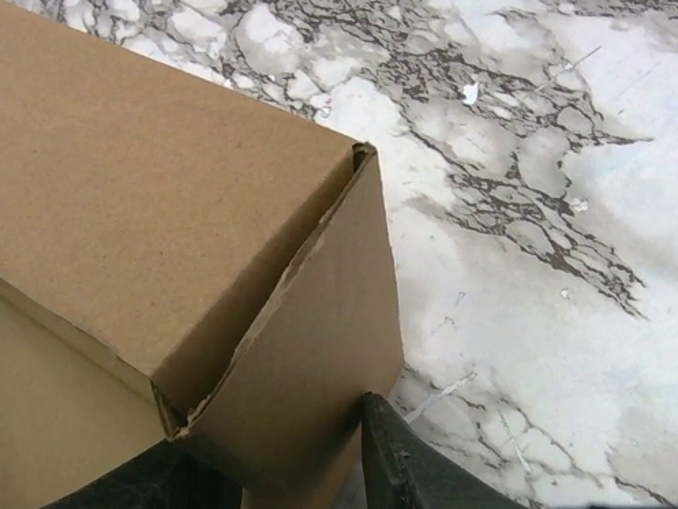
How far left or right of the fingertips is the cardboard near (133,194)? Left: 0.024 meters.
